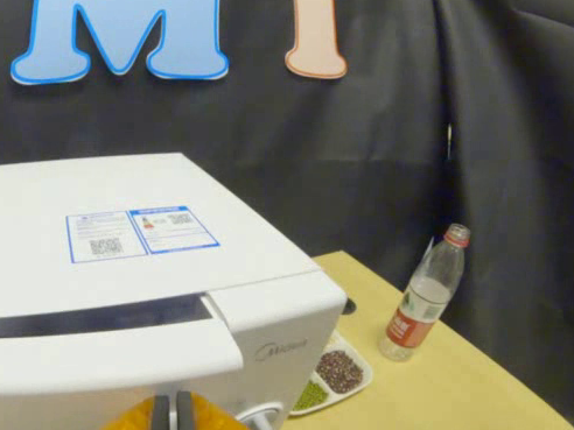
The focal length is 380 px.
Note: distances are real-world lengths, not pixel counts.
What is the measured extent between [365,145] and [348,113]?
91 mm

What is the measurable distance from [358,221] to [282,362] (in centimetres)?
69.9

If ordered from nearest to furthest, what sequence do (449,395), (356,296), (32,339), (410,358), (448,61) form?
(32,339) → (449,395) → (410,358) → (356,296) → (448,61)

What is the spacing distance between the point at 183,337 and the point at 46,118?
0.466m

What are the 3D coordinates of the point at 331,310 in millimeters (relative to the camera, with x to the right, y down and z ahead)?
(28, 60, 205)

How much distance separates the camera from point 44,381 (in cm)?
10.8

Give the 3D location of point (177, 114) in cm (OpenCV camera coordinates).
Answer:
(-17.1, -19.0, 57.5)

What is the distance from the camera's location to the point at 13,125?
0.405 m

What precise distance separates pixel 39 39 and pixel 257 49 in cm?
37.8

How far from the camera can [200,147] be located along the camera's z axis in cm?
61.8

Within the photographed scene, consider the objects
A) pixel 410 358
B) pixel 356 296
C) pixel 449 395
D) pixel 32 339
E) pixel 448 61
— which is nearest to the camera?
pixel 32 339

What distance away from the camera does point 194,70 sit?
1.843ft

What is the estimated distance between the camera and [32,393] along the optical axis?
10.4 cm

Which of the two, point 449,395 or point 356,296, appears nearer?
point 449,395

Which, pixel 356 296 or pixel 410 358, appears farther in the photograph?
pixel 356 296

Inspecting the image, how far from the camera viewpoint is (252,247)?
0.232 meters

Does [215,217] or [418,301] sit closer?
[215,217]

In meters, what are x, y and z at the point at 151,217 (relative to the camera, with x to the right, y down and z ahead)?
(-0.094, 0.001, 0.246)

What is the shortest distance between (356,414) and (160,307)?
379mm

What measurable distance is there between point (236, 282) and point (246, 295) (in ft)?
0.039

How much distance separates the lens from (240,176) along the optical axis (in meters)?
0.680

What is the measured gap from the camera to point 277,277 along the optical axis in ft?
0.681

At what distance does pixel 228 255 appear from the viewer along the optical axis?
0.219 metres
